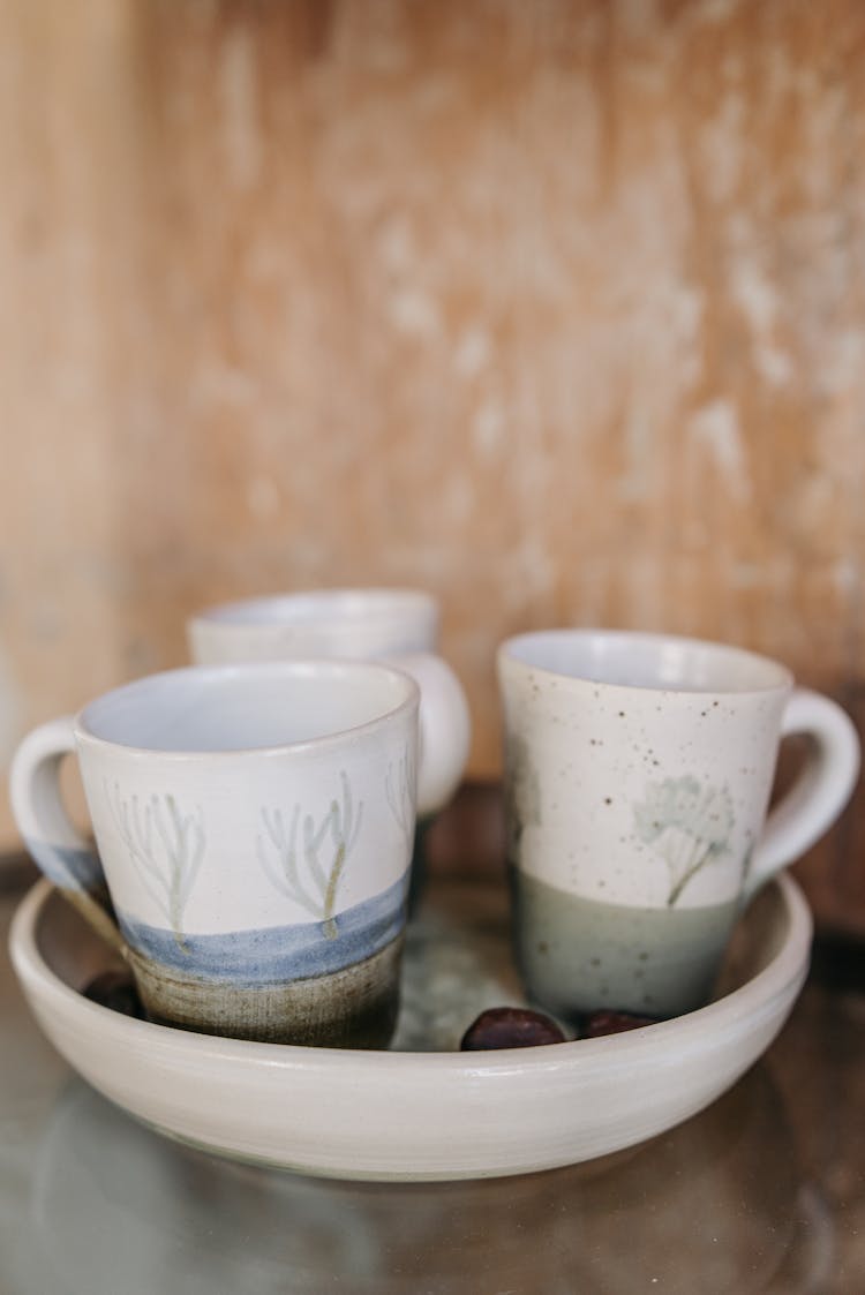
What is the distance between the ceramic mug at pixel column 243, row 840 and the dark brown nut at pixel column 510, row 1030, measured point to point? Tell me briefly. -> About 10.3 centimetres, straight-line.
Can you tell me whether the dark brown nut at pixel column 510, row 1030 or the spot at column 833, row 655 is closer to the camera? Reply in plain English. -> Going with the dark brown nut at pixel column 510, row 1030.
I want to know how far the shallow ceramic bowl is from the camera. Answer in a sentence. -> It's 39.1 centimetres away.
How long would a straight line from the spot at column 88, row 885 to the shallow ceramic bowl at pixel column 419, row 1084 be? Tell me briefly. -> About 14.3 centimetres apart.
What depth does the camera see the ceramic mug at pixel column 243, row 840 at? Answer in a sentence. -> The camera is 40.2 centimetres from the ceramic mug at pixel column 243, row 840.
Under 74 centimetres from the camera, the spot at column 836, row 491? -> yes
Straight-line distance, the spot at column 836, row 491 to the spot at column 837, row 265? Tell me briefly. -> Around 8.4 centimetres, point to point.
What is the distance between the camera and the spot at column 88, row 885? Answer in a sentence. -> I'd say 48.1 centimetres.
